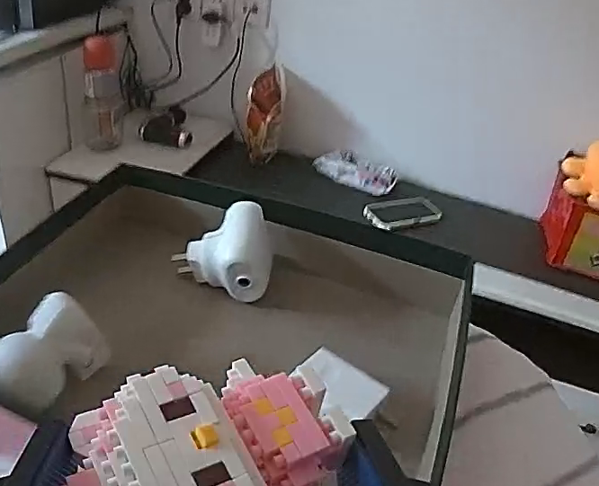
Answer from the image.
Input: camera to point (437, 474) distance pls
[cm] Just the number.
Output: 22.5
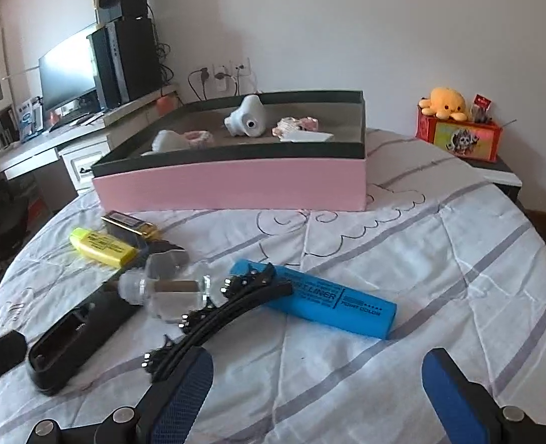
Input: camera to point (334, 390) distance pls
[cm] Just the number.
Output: 12.2
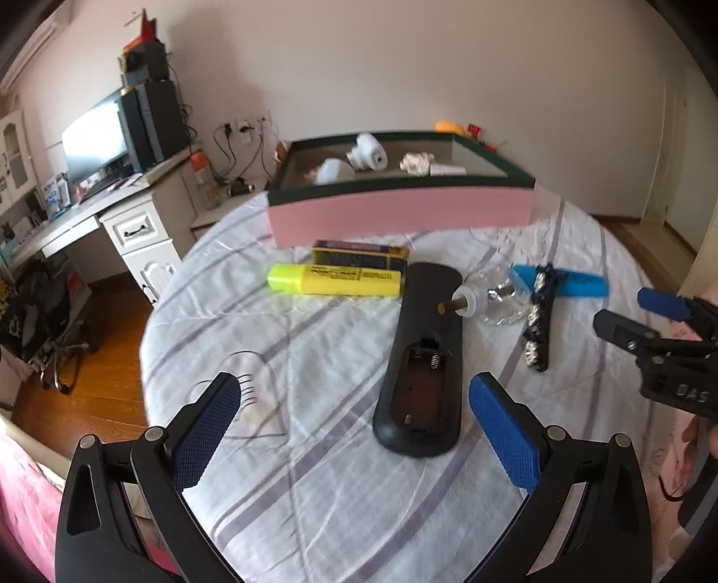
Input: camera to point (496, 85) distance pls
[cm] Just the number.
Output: 98.5
